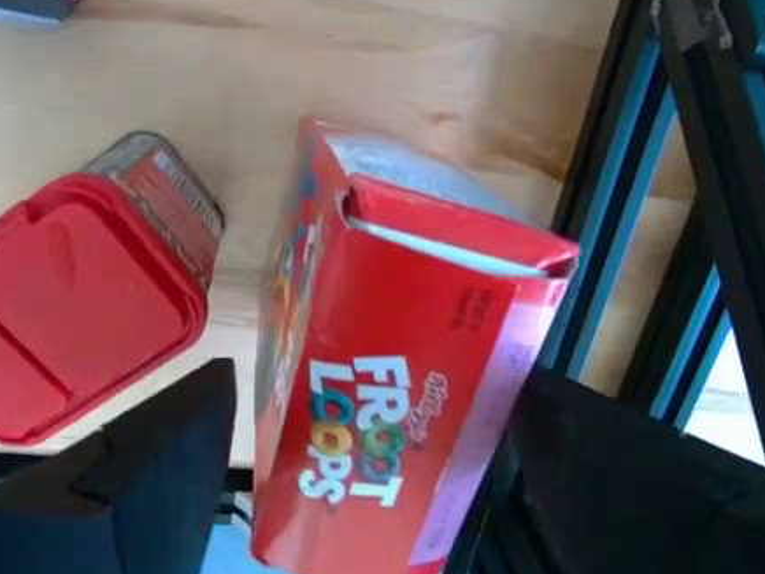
Is the red-capped jar @ <46, 309> left or right of the gripper, and by how much? Round it.
3in to the left
